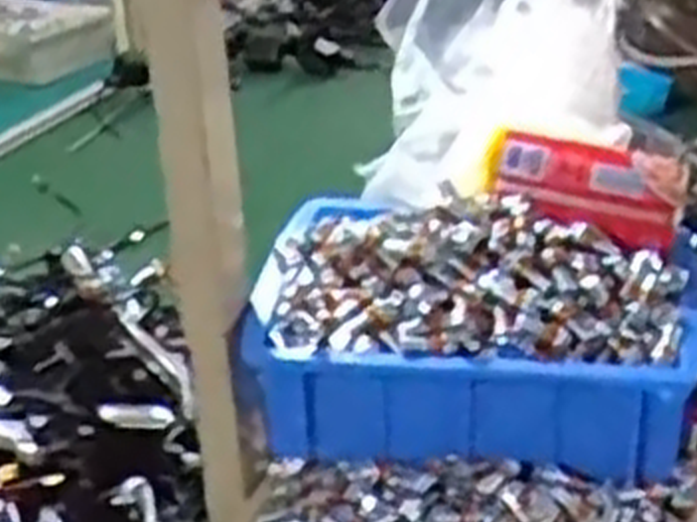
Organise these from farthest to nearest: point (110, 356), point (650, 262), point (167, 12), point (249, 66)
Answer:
1. point (249, 66)
2. point (110, 356)
3. point (650, 262)
4. point (167, 12)

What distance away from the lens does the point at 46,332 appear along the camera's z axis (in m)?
0.839

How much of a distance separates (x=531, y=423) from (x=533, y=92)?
25.7 centimetres

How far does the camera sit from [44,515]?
0.725 metres

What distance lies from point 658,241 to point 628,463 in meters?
0.131

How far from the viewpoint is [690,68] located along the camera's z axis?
1.833 metres

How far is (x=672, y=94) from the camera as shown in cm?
173.3

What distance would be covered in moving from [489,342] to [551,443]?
68 millimetres

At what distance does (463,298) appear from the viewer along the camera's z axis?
2.359ft

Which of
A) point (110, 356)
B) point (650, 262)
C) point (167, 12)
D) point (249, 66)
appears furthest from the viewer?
point (249, 66)

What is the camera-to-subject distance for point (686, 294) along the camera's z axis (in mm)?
736

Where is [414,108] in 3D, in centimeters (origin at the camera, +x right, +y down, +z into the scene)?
(4.5, -10.5, 92.3)

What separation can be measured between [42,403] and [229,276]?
0.189 m

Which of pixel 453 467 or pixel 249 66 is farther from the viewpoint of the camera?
pixel 249 66

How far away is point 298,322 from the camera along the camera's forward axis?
2.392 ft

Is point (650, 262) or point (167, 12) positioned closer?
point (167, 12)

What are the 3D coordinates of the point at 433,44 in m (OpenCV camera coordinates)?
(0.060, -0.152, 0.945)

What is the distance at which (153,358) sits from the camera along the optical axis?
2.848 ft

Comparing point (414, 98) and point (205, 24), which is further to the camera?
point (414, 98)

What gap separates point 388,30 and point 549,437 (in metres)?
0.374

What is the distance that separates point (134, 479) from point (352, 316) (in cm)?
16.7

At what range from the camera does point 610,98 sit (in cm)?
84.1

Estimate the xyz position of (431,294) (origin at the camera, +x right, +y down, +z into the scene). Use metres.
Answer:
(0.045, 0.018, 0.722)
